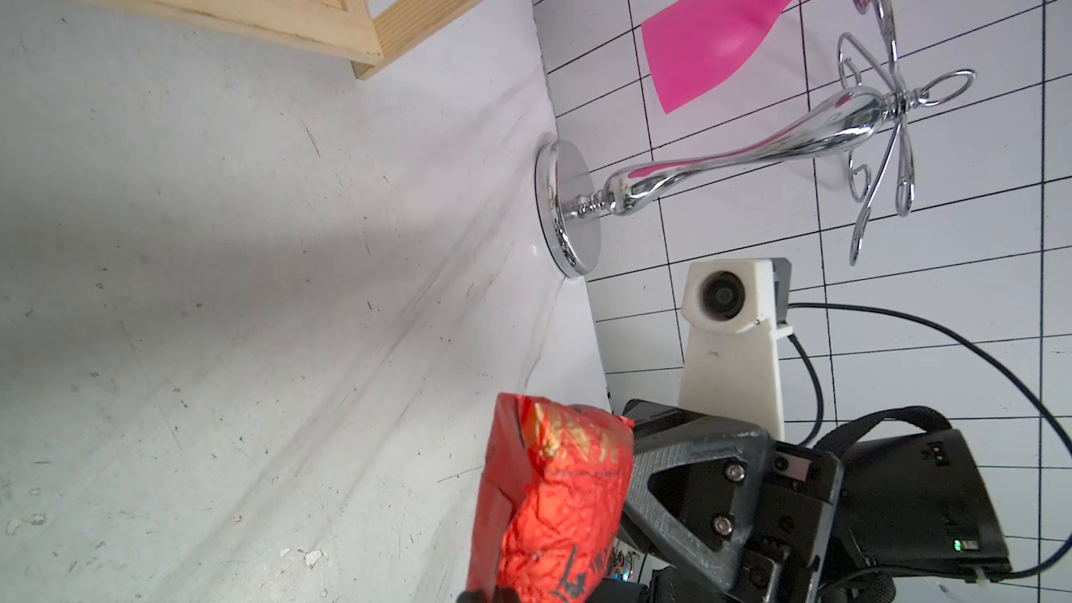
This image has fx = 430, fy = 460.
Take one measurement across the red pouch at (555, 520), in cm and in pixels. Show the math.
Actual size ≈ 3.5 cm
Opposite edges: (477, 506), (616, 532)
Apparent size = √((616 − 477)² + (532 − 506)²) = 141 px
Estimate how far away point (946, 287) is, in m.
0.462
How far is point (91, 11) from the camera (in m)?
0.155
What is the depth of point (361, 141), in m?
0.261
